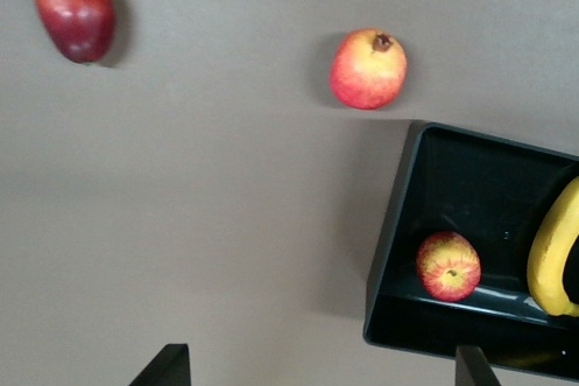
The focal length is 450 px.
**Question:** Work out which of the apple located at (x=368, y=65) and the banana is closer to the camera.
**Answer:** The apple

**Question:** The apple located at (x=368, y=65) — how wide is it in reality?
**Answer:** 70 mm

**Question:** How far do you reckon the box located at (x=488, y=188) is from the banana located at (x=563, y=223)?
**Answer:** 92 mm

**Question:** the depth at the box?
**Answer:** 539 mm

